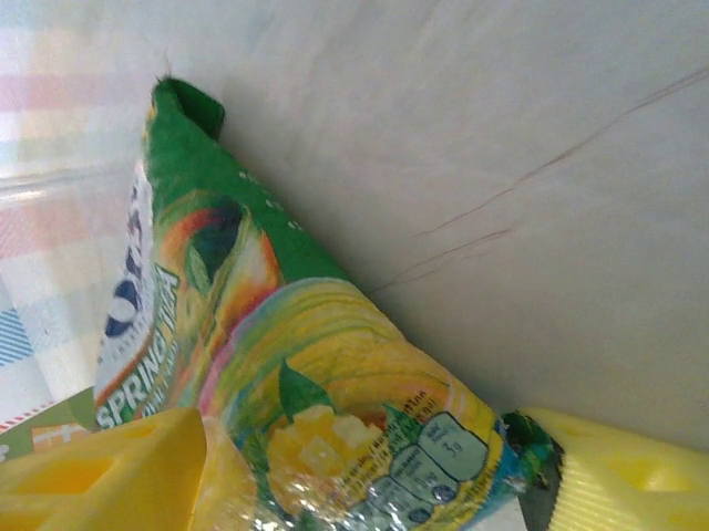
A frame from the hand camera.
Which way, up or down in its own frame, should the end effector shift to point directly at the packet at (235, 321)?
up
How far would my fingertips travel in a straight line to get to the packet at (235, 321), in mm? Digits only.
35
